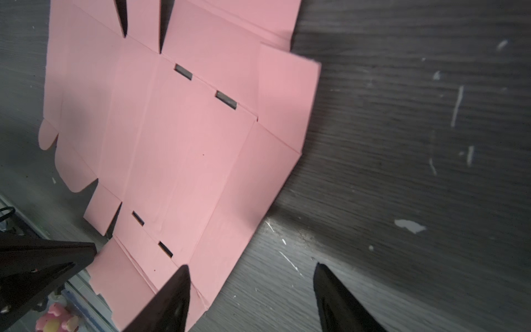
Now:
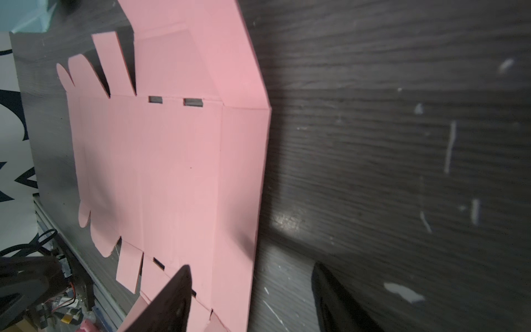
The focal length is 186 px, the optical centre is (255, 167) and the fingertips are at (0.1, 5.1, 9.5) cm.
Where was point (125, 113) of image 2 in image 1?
[140, 64]
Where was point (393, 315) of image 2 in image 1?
[399, 246]
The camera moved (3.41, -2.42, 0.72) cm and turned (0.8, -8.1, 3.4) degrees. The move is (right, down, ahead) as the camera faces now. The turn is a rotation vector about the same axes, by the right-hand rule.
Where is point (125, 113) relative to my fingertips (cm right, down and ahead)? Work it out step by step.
In image 1: (140, 64)
Lens distortion: small
Corrected for the turn = (140, 64) rotated by (-0.8, 8.1, -3.4) degrees = (169, 80)
Shift in x = 169 − 125 = 44 px
Pixels from centre = 169 − 255 = -86 px
Depth = (focal length × move right − pixels from centre × move ahead) / shift = (186 × 3.41 − (-86) × 0.72) / 44 = (634.26 − (-61.92)) / 44 = 696.18 / 44 = 15.8 cm
Right of the camera ≈ -11.1 cm
Down from the camera ≈ -4.3 cm
From the fingertips = (right, down, depth) − fingertips = (-11.1, -4.3, 15.8) − (0.1, 5.1, 9.5) = (-11.2, -9.4, 6.3) cm
Would the fingertips close on that exact spot? no
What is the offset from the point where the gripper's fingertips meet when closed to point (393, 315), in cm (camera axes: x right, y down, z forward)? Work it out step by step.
In image 1: (399, 246)
Lens distortion: small
Corrected for the turn = (399, 246) rotated by (-0.8, 8.1, -3.4) degrees = (453, 249)
Shift in y = 249 − 315 = -66 px
Pixels from centre = 249 − 167 = 82 px
Depth = (focal length × move down − pixels from centre × move ahead) / shift = (186 × (-2.42) − 82 × 0.72) / (-66) = (-450.12 − 59.04) / (-66) = -509.16 / (-66) = 7.7 cm
Right of the camera ≈ 5.7 cm
Down from the camera ≈ 5.7 cm
From the fingertips = (right, down, depth) − fingertips = (5.7, 5.7, 7.7) − (0.1, 5.1, 9.5) = (5.6, 0.6, -1.8) cm
Would the fingertips close on that exact spot? no
